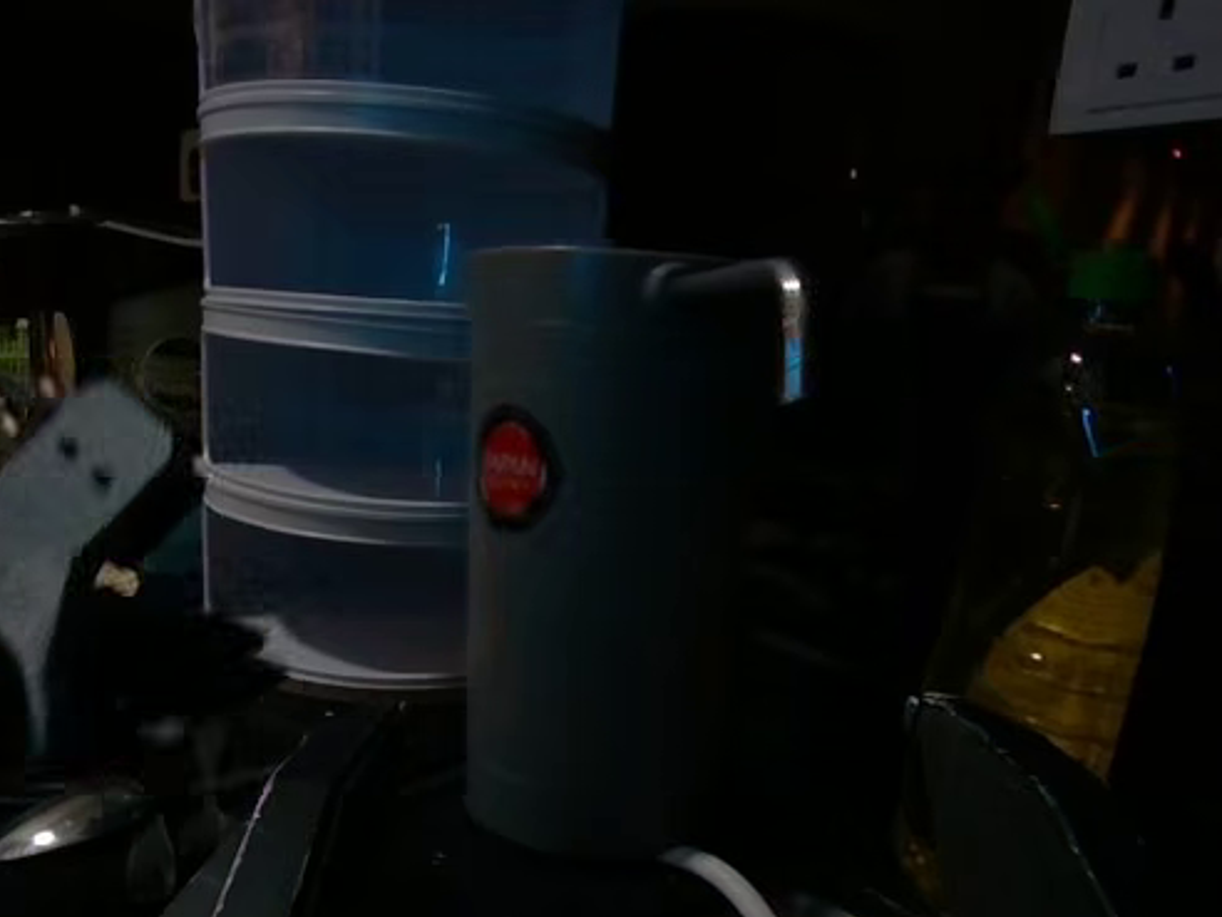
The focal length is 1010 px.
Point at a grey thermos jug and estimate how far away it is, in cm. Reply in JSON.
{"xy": [627, 371], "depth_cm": 36.0}
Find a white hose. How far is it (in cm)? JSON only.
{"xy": [699, 863], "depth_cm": 41.0}
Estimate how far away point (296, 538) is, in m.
0.534
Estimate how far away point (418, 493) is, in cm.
52.6
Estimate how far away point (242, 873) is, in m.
0.076
